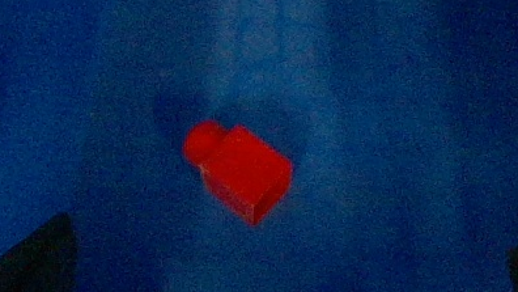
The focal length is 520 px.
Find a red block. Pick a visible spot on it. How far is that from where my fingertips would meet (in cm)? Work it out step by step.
Where the fingertips would meet: at (294, 235), depth ≈ 10.1 cm
Red block: at (241, 168), depth ≈ 26.7 cm
Ahead = object depth - fingertip depth = 26.7 - 10.1 = 16.6 cm
Right of the fingertips ≈ -1.2 cm
Down from the fingertips ≈ 0.3 cm
Total distance = √(ahead² + right² + down²) = √(16.6² + (-1.2)² + 0.3²) = 16.6 cm
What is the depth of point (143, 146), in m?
0.314
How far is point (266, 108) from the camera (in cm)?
32.7
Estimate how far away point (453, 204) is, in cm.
29.3
